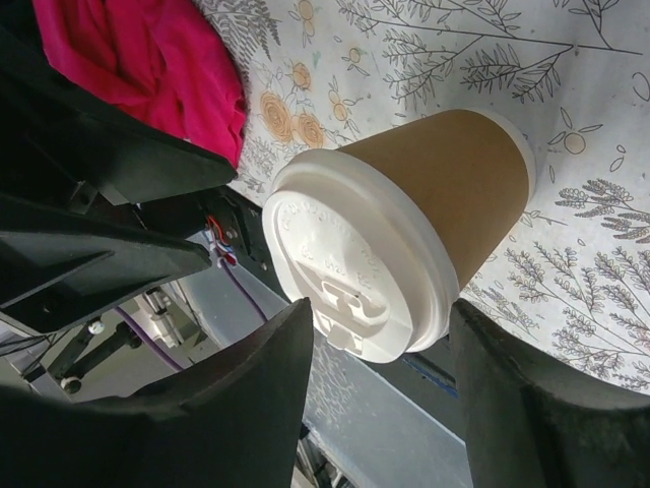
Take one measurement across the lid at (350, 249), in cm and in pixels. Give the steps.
Physical size: about 8.3 cm
Edge pixels: (281, 171), (433, 342)
Size in pixels = sqrt((433 - 281)^2 + (342 - 171)^2) = 229 px
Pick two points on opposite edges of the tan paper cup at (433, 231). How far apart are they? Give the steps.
Physical size: about 11.2 cm
Edge pixels: (278, 276), (524, 205)
Size in pixels = sqrt((524 - 278)^2 + (276 - 205)^2) = 256 px
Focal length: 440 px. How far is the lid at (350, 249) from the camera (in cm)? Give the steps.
Distance from the camera = focal length * physical size / size in pixels = 440 * 8.3 / 229 = 15.9 cm
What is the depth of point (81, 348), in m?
1.324
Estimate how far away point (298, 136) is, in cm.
33.1
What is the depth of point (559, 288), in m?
0.231
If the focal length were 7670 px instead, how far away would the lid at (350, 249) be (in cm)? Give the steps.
Distance from the camera = focal length * physical size / size in pixels = 7670 * 8.3 / 229 = 278.0 cm
